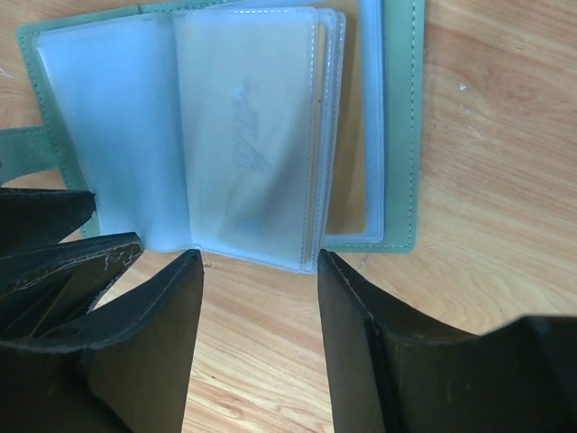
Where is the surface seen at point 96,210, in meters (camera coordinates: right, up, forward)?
(-0.091, 0.003, 0.175)

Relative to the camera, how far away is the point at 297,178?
5.66 inches

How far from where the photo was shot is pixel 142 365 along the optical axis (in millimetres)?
75

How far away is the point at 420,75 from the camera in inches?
5.59

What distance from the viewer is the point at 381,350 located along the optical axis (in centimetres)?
7.0

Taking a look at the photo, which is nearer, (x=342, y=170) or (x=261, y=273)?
(x=342, y=170)

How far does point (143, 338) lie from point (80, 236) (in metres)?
0.132

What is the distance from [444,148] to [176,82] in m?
0.105

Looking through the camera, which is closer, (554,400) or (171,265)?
(554,400)

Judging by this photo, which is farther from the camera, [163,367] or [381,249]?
[381,249]

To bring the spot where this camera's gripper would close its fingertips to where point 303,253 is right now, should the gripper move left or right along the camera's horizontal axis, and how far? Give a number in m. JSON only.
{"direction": "right", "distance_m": 0.023}

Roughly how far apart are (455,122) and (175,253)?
136 mm

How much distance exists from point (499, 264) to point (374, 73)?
0.093 m

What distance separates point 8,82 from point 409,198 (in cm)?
18.5

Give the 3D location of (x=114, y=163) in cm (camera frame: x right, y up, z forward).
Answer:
(-7.6, 2.3, 16.2)

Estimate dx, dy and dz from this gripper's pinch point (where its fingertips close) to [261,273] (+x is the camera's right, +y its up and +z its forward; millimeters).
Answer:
(5, -10, 36)

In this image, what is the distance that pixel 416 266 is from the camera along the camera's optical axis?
17.0cm

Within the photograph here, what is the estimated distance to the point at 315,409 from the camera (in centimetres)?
21.1

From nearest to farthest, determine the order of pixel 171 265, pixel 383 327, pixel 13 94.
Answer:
pixel 383 327 < pixel 171 265 < pixel 13 94

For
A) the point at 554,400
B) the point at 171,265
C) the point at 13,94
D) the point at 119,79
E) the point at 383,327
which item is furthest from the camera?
the point at 13,94

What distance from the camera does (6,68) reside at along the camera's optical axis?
0.537ft

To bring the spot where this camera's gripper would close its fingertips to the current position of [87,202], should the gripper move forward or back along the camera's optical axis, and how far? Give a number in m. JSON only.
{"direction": "forward", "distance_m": 0.021}

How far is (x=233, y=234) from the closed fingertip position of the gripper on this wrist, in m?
0.016

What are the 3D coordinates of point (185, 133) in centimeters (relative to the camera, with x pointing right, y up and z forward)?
(-4.1, 3.3, 15.0)

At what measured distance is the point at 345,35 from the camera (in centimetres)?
14.0

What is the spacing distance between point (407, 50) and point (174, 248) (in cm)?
12.4

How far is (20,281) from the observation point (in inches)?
4.40
